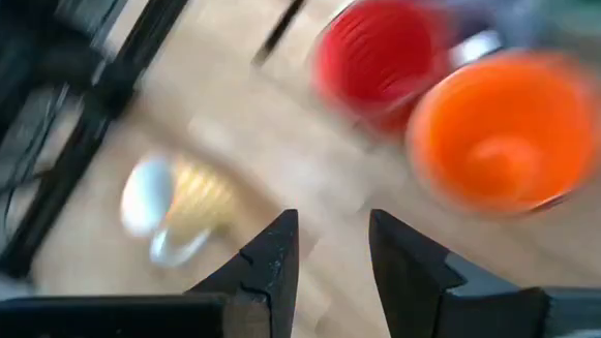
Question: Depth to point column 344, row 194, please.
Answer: It's roughly 0.363 meters from the lens.

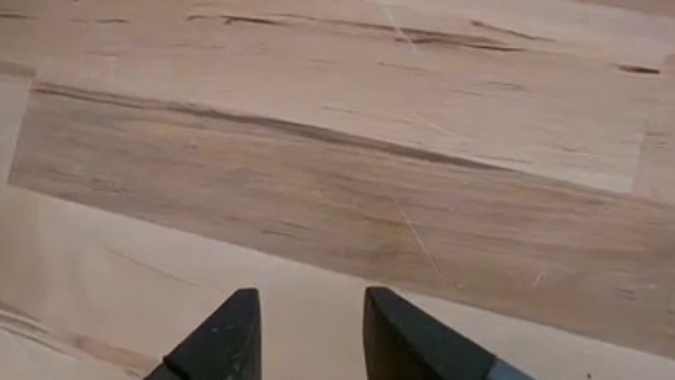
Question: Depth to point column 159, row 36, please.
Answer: It's roughly 0.200 meters from the lens.

